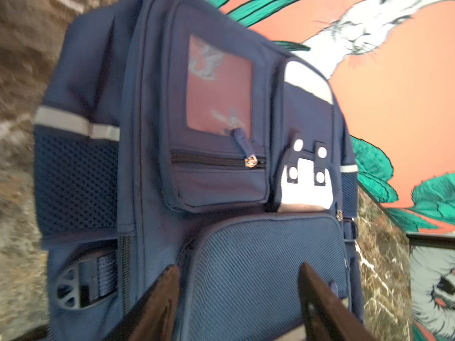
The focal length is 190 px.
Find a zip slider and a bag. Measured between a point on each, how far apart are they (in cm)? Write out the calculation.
Zip slider: pixel (239, 133), depth ≈ 18.5 cm
Bag: pixel (197, 168), depth ≈ 15.8 cm
Gap across the image ≈ 4.7 cm
Depth gap = 18.5 - 15.8 = 2.7 cm
Straight-line distance = √(gap across the image² + depth gap²) = √(4.7² + 2.7²) = 5.4 cm
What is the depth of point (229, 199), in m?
0.173
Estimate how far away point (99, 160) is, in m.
0.138
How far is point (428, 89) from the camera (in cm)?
28.3
